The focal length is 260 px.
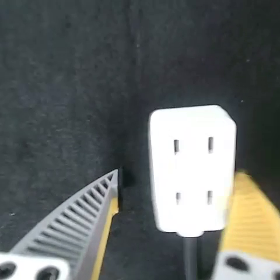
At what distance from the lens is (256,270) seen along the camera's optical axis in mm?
71

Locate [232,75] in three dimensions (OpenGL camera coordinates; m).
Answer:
(0.035, 0.025, -0.103)

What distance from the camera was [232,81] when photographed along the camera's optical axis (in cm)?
10.3

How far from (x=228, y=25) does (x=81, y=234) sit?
8.9 cm

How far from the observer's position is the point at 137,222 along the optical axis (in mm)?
129

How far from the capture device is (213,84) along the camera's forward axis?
4.10 inches

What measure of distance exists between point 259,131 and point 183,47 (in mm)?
46

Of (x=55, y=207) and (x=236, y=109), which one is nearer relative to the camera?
(x=236, y=109)

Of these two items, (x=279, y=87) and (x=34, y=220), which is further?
(x=34, y=220)

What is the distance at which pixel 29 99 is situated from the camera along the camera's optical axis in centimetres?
10.8

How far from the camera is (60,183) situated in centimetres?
12.3

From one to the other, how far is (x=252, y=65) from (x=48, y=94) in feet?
0.264

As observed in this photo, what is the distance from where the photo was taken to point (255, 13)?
0.311 feet

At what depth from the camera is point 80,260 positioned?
7.8 cm

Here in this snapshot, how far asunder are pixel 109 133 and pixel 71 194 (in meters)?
0.036

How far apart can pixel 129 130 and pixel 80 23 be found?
0.045m

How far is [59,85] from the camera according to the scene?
0.106 meters

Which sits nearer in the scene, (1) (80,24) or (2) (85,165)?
(1) (80,24)

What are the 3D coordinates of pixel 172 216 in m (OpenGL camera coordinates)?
(0.012, -0.029, -0.102)

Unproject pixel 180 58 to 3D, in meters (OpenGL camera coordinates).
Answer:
(0.016, 0.031, -0.101)

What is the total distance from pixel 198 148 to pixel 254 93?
0.118 feet
